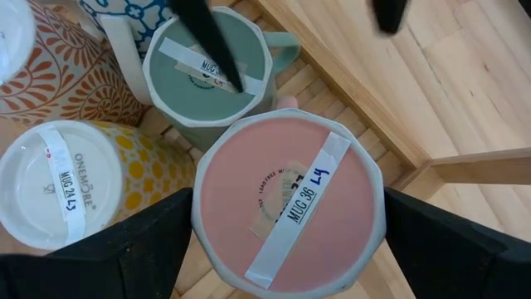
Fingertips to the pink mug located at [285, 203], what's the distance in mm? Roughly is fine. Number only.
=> 10
